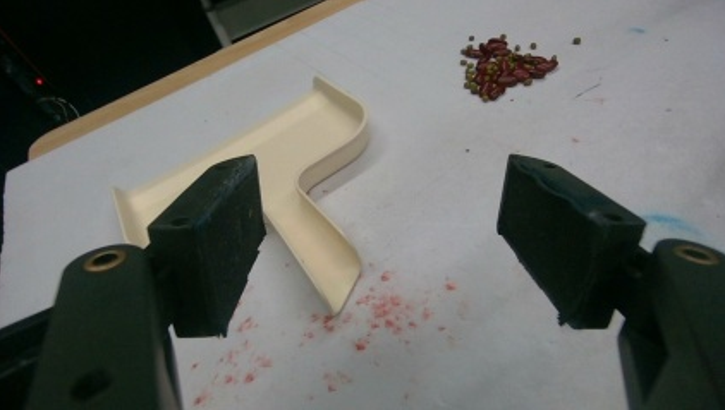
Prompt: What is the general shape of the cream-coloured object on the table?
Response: It is roughly T-shaped, with a wide section that curves into a narrower arm and raised edges.

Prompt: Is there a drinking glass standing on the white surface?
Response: No, there is no drinking glass on the white surface.

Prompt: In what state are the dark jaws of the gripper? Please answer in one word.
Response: Open

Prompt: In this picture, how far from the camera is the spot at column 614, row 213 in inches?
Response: 3.0 inches

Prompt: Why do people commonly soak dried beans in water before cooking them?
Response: Soaking softens dried beans so that they cook more quickly and evenly.

